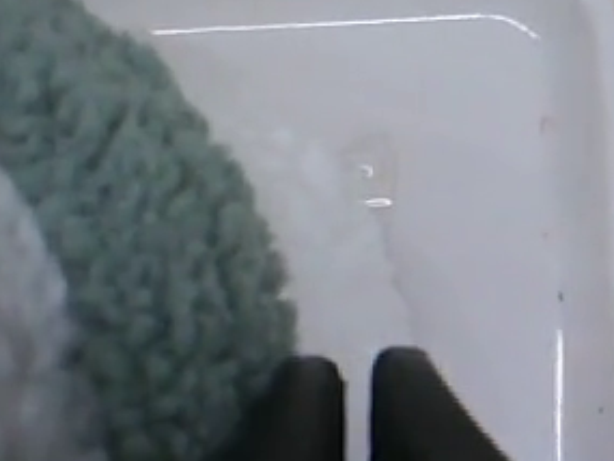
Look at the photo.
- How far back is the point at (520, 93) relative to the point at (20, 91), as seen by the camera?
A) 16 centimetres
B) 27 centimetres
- A) 16 centimetres
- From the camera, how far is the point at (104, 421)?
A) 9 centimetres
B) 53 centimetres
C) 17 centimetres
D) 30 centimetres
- A) 9 centimetres
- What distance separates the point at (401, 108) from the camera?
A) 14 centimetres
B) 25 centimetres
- B) 25 centimetres
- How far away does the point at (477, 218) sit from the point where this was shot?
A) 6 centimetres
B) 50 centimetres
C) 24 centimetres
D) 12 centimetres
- C) 24 centimetres
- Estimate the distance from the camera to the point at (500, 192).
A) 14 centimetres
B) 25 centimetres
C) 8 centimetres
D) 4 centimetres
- B) 25 centimetres
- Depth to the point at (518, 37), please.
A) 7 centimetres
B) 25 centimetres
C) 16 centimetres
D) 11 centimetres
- B) 25 centimetres
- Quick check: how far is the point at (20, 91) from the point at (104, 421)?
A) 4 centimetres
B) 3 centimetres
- B) 3 centimetres
